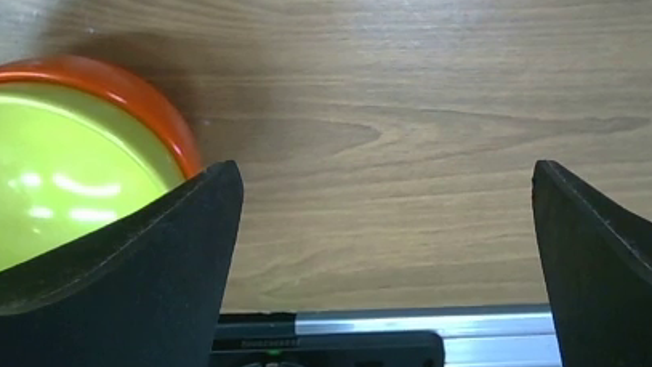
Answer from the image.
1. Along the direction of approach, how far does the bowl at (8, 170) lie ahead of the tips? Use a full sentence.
Along where the gripper points, the separation between its tips and the bowl at (8, 170) is 5.8 cm.
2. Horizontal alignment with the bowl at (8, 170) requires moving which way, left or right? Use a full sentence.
Relative to the gripper, the bowl at (8, 170) is on the left.
